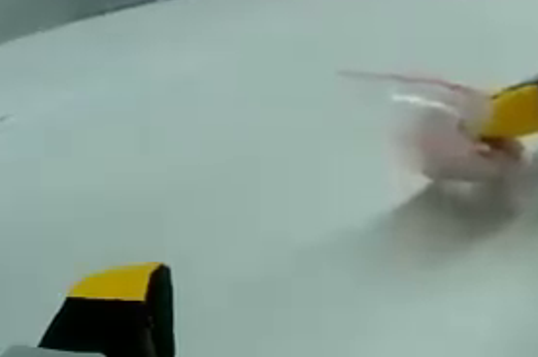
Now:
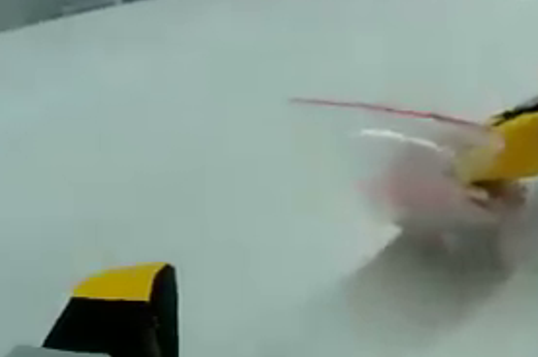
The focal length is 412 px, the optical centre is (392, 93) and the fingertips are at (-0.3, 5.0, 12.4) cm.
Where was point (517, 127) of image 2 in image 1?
[515, 95]
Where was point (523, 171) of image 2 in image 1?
[518, 131]
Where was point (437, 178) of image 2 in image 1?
[452, 134]
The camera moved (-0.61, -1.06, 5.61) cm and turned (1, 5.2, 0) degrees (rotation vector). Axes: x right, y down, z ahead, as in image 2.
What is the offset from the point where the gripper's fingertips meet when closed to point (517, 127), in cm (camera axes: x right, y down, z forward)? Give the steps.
In image 1: (515, 95)
Lens distortion: small
Corrected for the turn = (515, 95) rotated by (-1, -5.2, 0) degrees = (475, 102)
Parallax in x = 475 - 517 = -42 px
Pixels from centre = 475 - 392 = 83 px
Depth = (focal length · move right - pixels from centre · move ahead) / parallax = (412 · (-0.61) - 83 · 5.61) / (-42) = (-251.32 - 465.63) / (-42) = -716.95 / (-42) = 17.1 cm
Right of the camera ≈ 5.4 cm
Down from the camera ≈ 1.5 cm
From the fingertips = (right, down, depth) - fingertips = (5.4, 1.5, 17.1) - (-0.3, 5.0, 12.4) = (5.7, -3.5, 4.7) cm
If I closed now, would that point be between the fingertips? no
